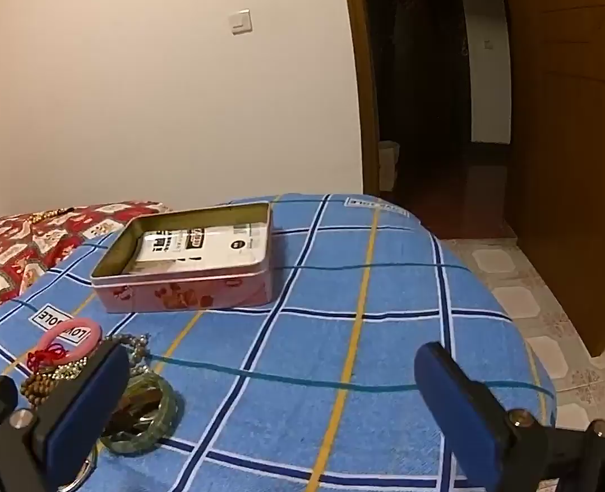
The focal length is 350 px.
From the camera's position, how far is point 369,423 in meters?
0.20

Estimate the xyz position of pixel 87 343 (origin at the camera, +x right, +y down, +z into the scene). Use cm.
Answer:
(-21.2, 9.8, 28.4)

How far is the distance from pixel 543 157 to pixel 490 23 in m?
1.97

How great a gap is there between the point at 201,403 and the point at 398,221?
32.5 centimetres

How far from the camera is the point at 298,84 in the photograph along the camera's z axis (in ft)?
4.24

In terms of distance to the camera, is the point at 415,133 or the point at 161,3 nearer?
the point at 161,3

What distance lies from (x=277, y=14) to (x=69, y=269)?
1243 mm

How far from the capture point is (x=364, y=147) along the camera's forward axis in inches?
55.14

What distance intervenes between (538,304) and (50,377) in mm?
1447

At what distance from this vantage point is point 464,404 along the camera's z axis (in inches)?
2.95

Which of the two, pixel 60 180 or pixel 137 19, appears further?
pixel 60 180

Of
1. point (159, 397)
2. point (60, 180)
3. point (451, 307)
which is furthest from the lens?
point (60, 180)

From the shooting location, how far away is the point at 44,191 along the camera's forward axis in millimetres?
1640

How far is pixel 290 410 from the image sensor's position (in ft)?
0.73

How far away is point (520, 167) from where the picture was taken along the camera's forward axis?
4.646ft

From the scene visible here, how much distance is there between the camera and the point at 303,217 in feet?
1.56

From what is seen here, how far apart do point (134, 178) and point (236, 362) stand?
1577 mm

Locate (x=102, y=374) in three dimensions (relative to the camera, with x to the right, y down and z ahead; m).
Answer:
(-0.055, 0.036, 0.079)

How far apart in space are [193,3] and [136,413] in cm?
151.3

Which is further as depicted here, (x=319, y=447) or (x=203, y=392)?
(x=203, y=392)

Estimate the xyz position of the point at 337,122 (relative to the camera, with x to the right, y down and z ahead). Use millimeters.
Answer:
(151, -512, 1357)

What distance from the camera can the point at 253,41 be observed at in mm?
1215

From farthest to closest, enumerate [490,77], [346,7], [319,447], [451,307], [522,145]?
[490,77] → [522,145] → [346,7] → [451,307] → [319,447]
